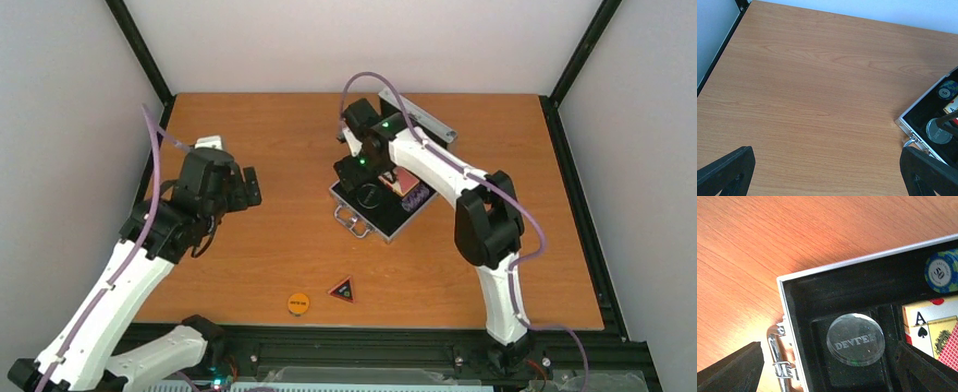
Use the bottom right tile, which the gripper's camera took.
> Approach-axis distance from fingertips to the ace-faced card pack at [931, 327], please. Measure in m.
about 0.061 m
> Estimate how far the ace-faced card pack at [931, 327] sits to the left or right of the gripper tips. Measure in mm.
right by 103 mm
